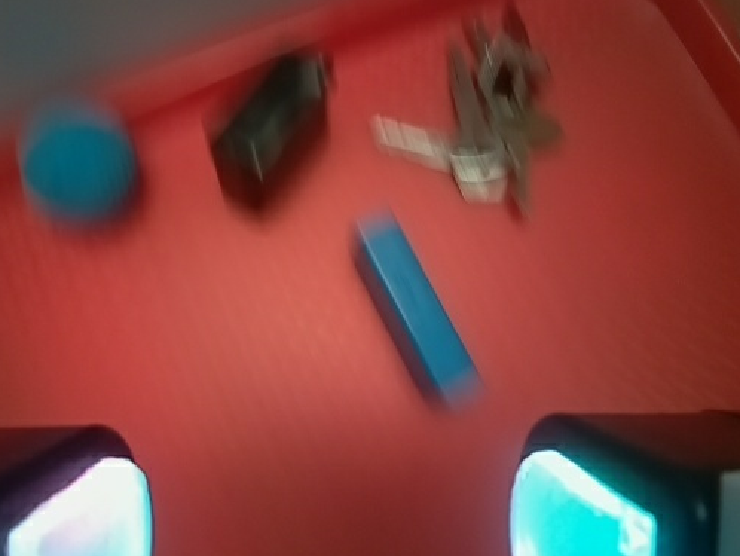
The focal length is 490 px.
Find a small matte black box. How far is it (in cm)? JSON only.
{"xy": [268, 128], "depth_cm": 15.7}
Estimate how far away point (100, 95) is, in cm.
19.2
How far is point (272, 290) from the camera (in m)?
0.188
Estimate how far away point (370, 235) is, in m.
0.161
